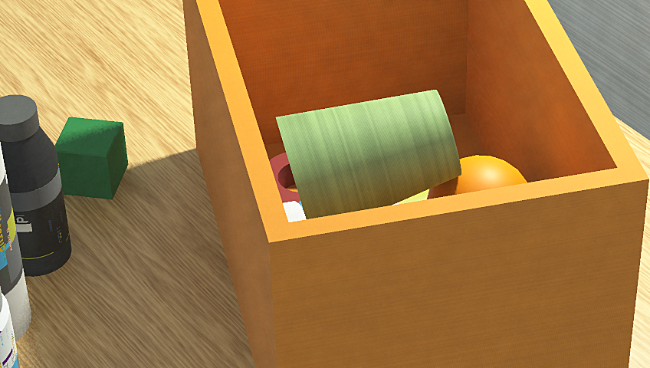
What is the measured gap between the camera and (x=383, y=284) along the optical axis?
938 millimetres

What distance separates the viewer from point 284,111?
4.001 ft

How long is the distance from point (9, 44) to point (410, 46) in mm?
319

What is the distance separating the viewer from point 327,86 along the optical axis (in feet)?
3.983

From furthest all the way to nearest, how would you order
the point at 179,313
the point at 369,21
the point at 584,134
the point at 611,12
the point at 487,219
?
the point at 611,12 → the point at 369,21 → the point at 179,313 → the point at 584,134 → the point at 487,219

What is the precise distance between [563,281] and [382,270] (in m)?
0.104

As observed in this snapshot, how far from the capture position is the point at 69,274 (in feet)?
3.750

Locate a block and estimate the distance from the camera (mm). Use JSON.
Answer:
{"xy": [91, 157], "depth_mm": 1177}

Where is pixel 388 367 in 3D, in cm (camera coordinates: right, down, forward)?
(3.4, 9.9, 97.8)

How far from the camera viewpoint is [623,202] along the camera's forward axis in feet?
3.083

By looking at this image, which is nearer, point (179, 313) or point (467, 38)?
point (179, 313)

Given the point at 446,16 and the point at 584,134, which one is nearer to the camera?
the point at 584,134

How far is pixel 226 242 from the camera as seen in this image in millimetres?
1130

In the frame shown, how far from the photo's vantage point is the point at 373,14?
1.185m

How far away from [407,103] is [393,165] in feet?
0.119

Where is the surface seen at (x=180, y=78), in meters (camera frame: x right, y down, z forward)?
(-0.104, -0.076, 1.301)

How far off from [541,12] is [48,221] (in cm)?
32.8

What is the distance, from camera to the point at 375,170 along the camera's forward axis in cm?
96.2

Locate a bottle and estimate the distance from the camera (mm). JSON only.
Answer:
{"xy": [34, 187], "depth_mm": 1099}
